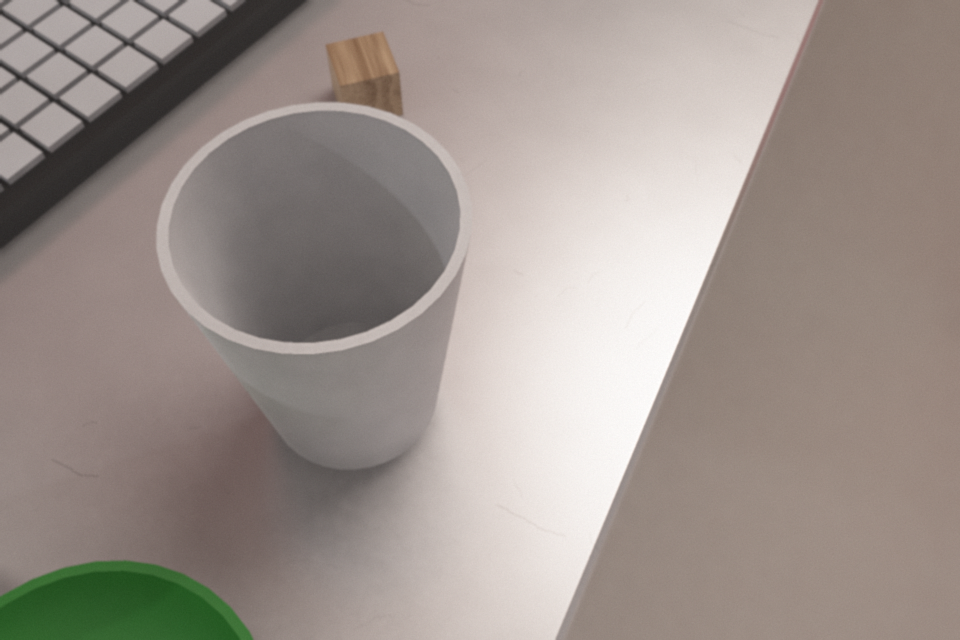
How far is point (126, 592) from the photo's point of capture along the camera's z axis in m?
0.289

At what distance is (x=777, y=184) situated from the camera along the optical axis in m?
1.588

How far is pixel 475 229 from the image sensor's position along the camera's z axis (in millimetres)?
376

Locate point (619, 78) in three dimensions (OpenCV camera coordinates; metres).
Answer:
(0.057, -0.099, 0.417)

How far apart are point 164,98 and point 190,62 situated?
1.8cm

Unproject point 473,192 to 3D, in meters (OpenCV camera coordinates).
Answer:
(-0.002, -0.048, 0.386)

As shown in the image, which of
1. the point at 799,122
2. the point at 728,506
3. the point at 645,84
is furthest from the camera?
the point at 799,122

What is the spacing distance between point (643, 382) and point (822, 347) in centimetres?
117.1

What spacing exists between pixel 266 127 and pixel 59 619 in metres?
0.150

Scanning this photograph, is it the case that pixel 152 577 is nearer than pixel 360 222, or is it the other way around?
pixel 152 577

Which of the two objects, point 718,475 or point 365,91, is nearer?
point 365,91

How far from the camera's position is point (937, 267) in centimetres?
150.5

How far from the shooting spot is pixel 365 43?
1.295 feet

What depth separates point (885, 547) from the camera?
1.280 meters

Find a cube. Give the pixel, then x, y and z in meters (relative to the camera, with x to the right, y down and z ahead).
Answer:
(365, 73), at (-0.043, -0.093, 0.386)

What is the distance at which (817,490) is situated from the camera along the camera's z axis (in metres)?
1.320

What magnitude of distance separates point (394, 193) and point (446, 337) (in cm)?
4.6

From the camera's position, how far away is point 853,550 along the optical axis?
1.278m
